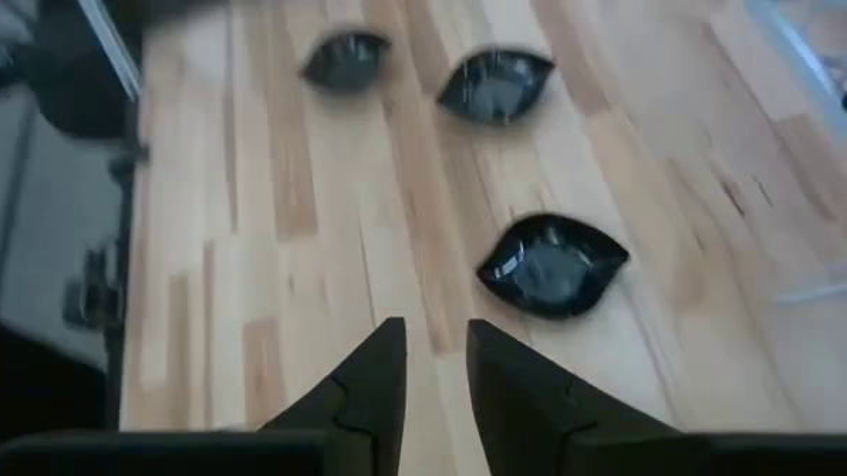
Is the rounded mini shaped plate near (549, 270) outside the sphere of radius 200mm centered on the gripper fingertips? yes
Someone wants to drag the squarish black plate near (343, 66) to the rounded mini shaped plate near (549, 270). Do they drag it right or left in the picture? right
For reaching the squarish black plate near (343, 66), does the rounded mini shaped plate near (549, 270) go up or down in the picture? up
